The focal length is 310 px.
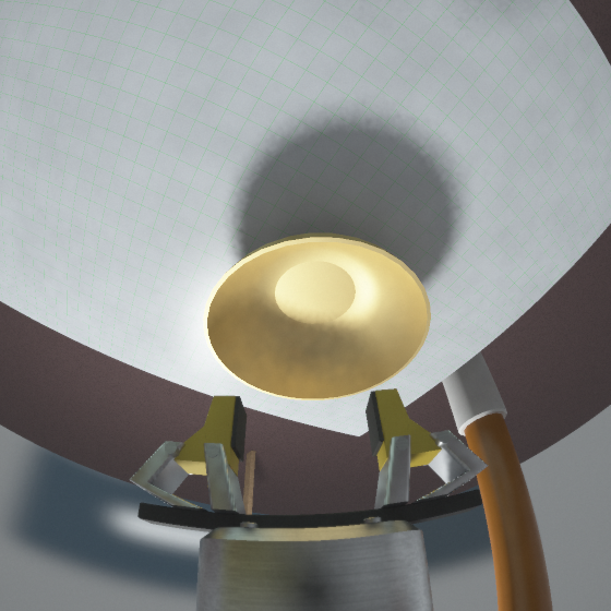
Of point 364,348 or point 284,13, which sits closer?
point 284,13

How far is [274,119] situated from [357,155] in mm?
61

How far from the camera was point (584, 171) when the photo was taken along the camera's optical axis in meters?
0.185

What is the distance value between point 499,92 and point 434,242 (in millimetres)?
134

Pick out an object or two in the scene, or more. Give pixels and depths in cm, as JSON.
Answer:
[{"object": "bowl", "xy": [316, 316], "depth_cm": 28.8}]

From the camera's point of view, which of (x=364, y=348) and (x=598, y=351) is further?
(x=598, y=351)

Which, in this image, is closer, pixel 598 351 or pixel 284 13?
pixel 284 13

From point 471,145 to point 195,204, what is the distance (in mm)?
209

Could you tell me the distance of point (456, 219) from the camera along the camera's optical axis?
8.93 inches

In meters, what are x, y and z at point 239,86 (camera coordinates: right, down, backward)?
(-0.042, -0.138, -0.162)

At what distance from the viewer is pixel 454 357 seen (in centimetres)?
34.3

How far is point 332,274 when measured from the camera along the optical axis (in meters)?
0.257

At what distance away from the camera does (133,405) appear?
1833 mm

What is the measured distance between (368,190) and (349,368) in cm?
16.3

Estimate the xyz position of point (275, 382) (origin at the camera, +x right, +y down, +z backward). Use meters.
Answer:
(-0.028, 0.071, -0.285)

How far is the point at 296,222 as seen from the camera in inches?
9.03

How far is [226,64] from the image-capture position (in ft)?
0.497

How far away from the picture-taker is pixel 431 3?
0.394ft
